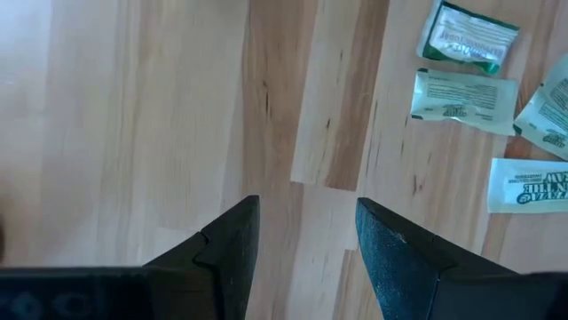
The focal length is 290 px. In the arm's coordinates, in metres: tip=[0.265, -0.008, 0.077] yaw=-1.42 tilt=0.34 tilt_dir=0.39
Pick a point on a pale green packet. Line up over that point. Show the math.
Pale green packet: at (541, 123)
Where the gripper would land: (312, 188)
Gap right in the image ≈ 0.142 m
Gap up in the image ≈ 0.041 m
Image right, in the arm's axes = (cos(yaw), sin(yaw)) = (cos(-1.42), sin(-1.42)) = (0.150, -0.989)
Image up, in the arm's axes = (-sin(yaw), cos(yaw)) = (0.989, 0.150)
Move = gap right · image right + gap up · image up = 0.142 · (0.150, -0.989) + 0.041 · (0.989, 0.150) = (0.062, -0.134) m
New position = tip + move = (0.265, -0.008) + (0.062, -0.134) = (0.327, -0.142) m
Distance to move = √(0.062² + (-0.134)²) = 0.148 m
Lined up before the move (within 0.02 m)? 0.148 ≥ 0.02, so no
